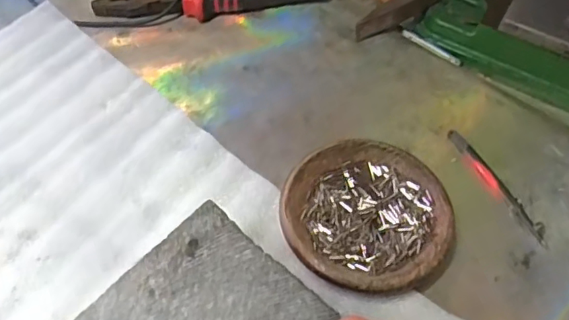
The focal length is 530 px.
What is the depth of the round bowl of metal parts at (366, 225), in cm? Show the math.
Edge pixels: (278, 214), (454, 214)
Actual size ≈ 11.8 cm
Apparent size = 454 - 278 = 176 px
Depth = focal length × actual size / apparent size = 530 × 11.8 / 176 = 35.5 cm
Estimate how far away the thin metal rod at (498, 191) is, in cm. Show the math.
Edge pixels: (448, 131), (545, 243)
Actual size ≈ 10.6 cm
Apparent size = √((545 - 448)² + (243 - 131)²) = 148 px
Depth = focal length × actual size / apparent size = 530 × 10.6 / 148 = 38.0 cm
